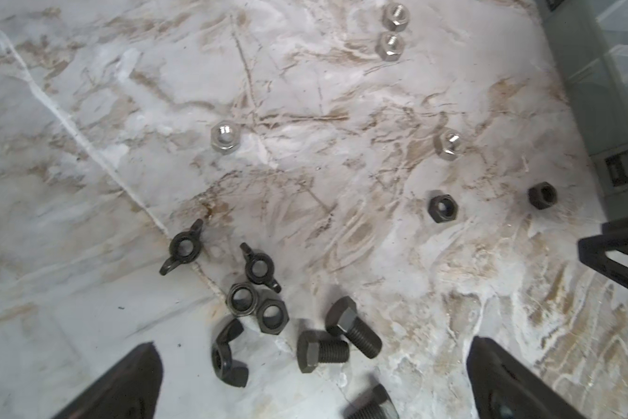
<question>Suppose we store range-from-camera for the silver nut at <390, 46> and the black bolt at <377, 412>. Which gets the minimum of the two ranges, the black bolt at <377, 412> or the silver nut at <390, 46>?</question>
<answer>the black bolt</answer>
<question>Would the black bolt at <377, 412> need a longer hook than the silver nut at <390, 46> to pull it in to the camera?</question>
<answer>no</answer>
<question>If a scanner read this picture from top to bottom, which of the black bolt at <377, 412> or the silver nut at <390, 46> would get scanned last?</question>
<answer>the black bolt</answer>
<question>Reading the picture downward from its upper edge, which comes last, the silver nut at <390, 46> or the black bolt at <377, 412>?</question>
<answer>the black bolt</answer>
